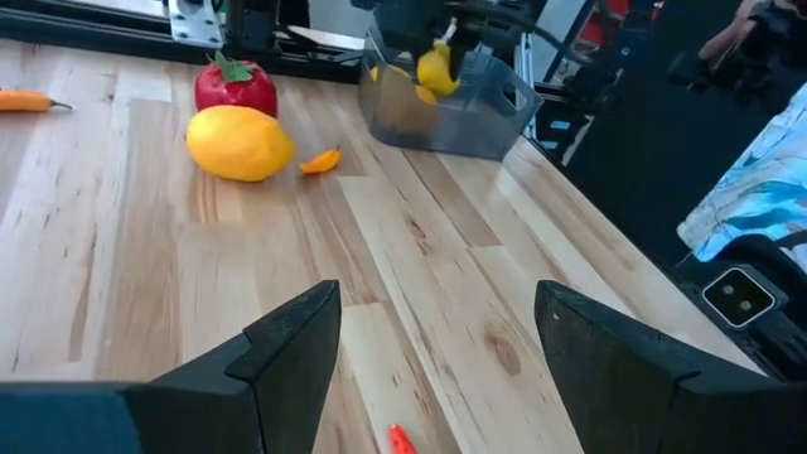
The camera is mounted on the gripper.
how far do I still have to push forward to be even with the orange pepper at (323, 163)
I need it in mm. 273 millimeters
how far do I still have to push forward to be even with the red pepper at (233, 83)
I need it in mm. 253 millimeters
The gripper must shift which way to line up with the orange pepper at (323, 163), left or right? Left
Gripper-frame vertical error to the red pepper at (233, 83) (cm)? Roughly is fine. Up: 5 centimeters
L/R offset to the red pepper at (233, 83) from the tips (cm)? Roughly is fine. Left: 15 centimeters
